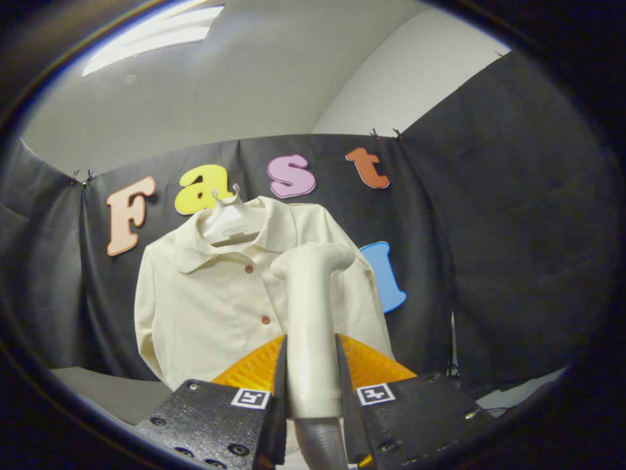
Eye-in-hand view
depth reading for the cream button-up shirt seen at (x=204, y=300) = 295 mm
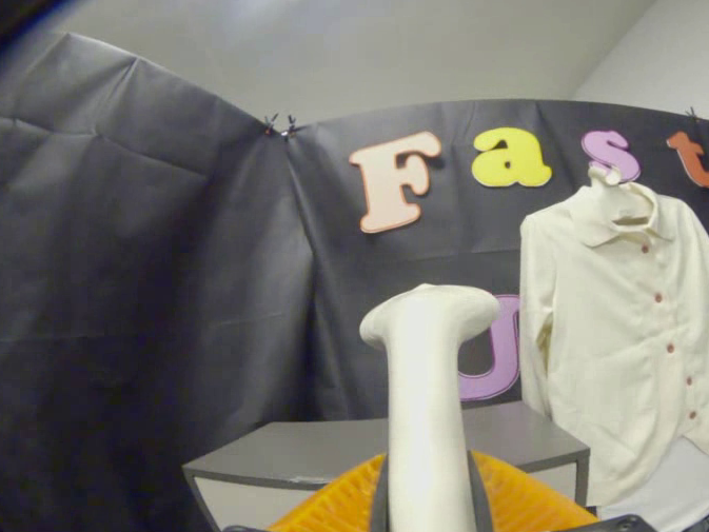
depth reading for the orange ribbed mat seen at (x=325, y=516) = 83 mm
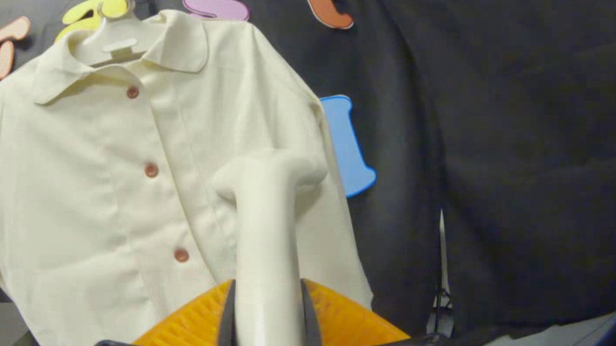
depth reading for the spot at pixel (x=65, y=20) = 482 mm
